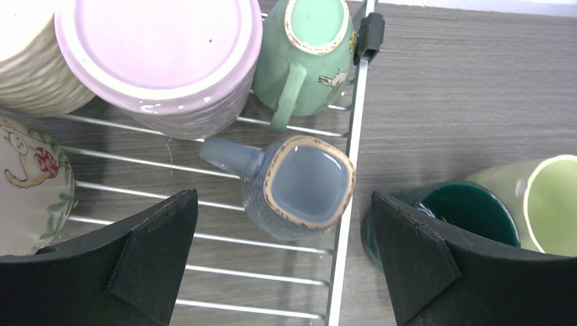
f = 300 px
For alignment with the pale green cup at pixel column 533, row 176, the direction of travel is right.
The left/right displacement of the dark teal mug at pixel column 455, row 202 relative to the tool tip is 5 in right.
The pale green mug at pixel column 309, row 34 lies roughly 4 in from the fingertips.
